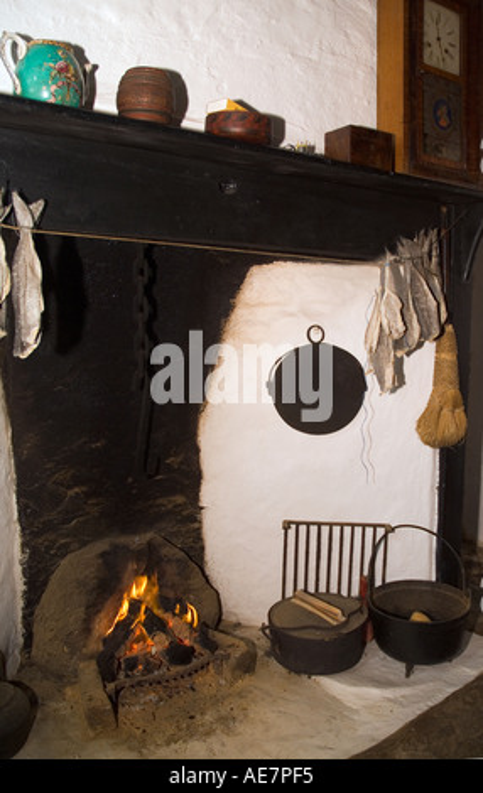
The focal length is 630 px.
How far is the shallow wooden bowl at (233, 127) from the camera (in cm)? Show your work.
Opposite edges: (205, 119), (270, 131)
Real span: about 25.9 cm
Span in pixels = sqrt((270 - 205)^2 + (131 - 119)^2) = 66 px
Distance = focal length * real span / span in pixels = 630 * 25.9 / 66 = 247.2 cm
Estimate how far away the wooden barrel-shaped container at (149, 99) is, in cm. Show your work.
Opposite edges: (146, 66), (146, 122)
Real span: about 20.4 cm
Span in pixels = 122 - 66 = 56 px
Distance = focal length * real span / span in pixels = 630 * 20.4 / 56 = 229.5 cm
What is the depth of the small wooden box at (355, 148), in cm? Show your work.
Opposite edges: (324, 138), (394, 153)
Real span: about 32.6 cm
Span in pixels = sqrt((394 - 324)^2 + (153 - 138)^2) = 72 px
Distance = focal length * real span / span in pixels = 630 * 32.6 / 72 = 285.2 cm
